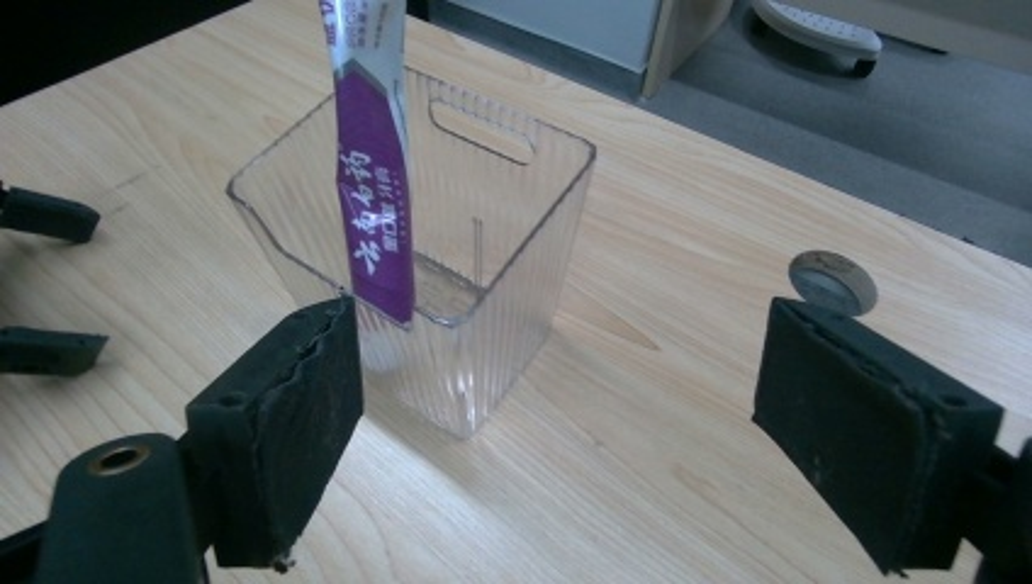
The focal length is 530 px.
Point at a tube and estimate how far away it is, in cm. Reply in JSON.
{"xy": [371, 183], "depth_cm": 21.5}
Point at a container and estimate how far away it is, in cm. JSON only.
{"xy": [488, 302], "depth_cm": 16.8}
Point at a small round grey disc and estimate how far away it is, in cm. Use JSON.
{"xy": [836, 285], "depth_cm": 31.4}
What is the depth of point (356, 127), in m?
0.203
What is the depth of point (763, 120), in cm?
137.7
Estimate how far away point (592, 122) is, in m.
0.397
